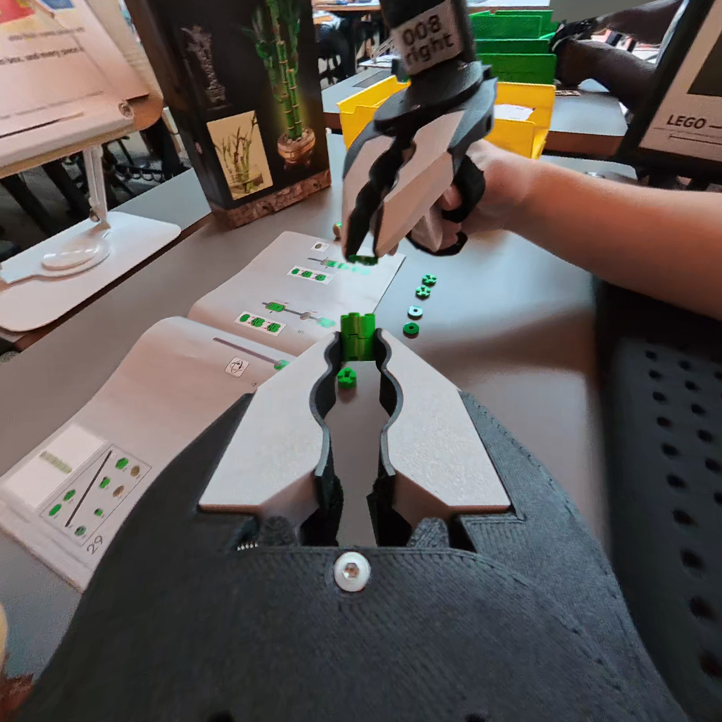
Q1. Would the spot at column 194, row 20 be more than 200 millimetres from the camera in this shot? Answer in JSON.
A1. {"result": true}

Q2. The spot at column 702, row 96 farther than the spot at column 409, row 463 by (mm)? Answer in JSON.
A2. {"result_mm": 334}

Q3. What's the as-the-crow-flies distance from the spot at column 318, row 20 to the spot at column 261, row 343 (mm)? Answer in JSON.
A3. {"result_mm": 3120}

Q4. Let me know the depth of the spot at column 625, row 193. (Unit: mm) Answer in JSON.
A4. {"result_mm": 240}

Q5. What distance is the spot at column 318, row 20 from the camera at (mm)? Answer in JSON.
A5. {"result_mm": 2196}

Q6. How far away from the viewer does the spot at column 261, row 343 sit (mm)? Answer in JSON.
A6. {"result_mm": 283}

Q7. Camera-to-spot at column 647, row 218 range (mm)? Answer in JSON.
A7. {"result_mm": 237}

Q8. Taking depth into account, what's the distance between the spot at column 409, row 463 and the spot at column 194, row 20 (mm)? Answer in JSON.
A8. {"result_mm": 455}

